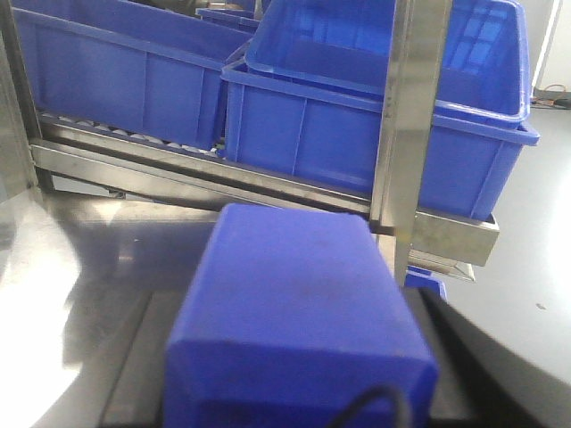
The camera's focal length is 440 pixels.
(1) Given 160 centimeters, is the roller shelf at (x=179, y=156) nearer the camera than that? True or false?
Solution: True
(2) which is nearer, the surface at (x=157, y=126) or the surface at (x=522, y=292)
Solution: I'd say the surface at (x=157, y=126).
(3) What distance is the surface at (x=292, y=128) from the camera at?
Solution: Approximately 70.2 centimeters.
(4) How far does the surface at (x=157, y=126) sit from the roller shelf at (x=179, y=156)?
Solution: Approximately 10.9 centimeters.
